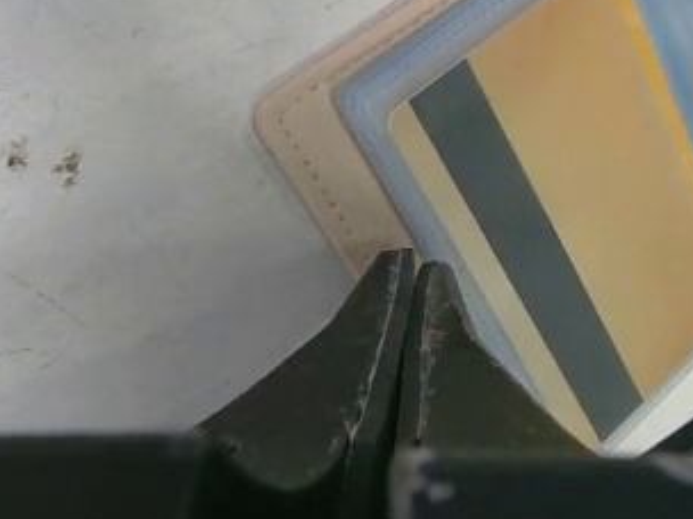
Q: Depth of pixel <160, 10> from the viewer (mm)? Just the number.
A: 136
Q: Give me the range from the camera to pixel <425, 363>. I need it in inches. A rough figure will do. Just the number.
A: 4
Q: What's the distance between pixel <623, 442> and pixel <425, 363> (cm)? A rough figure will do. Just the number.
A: 11
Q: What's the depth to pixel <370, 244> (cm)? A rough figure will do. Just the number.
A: 16
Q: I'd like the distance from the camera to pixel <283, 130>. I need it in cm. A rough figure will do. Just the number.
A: 15
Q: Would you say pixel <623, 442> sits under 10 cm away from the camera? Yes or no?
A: no
